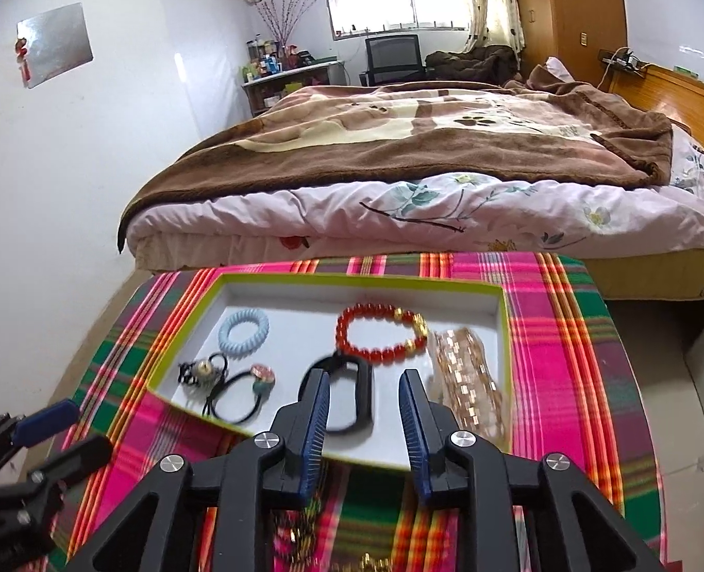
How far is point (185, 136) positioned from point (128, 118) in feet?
1.489

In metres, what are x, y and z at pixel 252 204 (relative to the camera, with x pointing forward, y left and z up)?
(0.632, 0.210, 0.172)

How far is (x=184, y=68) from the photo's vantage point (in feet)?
4.748

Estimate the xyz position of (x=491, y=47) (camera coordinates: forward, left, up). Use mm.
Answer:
(1721, -1028, 1829)

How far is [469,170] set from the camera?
584mm

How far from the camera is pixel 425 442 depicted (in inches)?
3.04

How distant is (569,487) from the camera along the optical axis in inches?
1.98

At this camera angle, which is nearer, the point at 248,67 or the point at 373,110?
the point at 373,110

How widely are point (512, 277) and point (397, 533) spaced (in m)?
0.249

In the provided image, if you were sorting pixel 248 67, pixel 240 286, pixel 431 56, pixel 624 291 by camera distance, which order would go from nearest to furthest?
pixel 240 286, pixel 624 291, pixel 431 56, pixel 248 67

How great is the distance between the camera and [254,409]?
0.224 meters

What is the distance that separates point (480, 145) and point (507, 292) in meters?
0.599

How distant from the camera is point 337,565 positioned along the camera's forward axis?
136mm

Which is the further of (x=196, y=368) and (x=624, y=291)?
(x=624, y=291)

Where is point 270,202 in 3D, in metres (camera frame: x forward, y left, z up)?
(0.627, 0.168, 0.174)

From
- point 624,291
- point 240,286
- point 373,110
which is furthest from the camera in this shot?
point 373,110

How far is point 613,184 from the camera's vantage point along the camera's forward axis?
51.2 cm

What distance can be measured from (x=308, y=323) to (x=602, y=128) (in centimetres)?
130.2

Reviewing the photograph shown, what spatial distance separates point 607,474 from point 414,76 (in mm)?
2654

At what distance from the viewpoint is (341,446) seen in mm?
196

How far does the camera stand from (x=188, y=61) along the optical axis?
1.460 m

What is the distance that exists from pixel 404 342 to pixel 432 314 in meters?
0.036
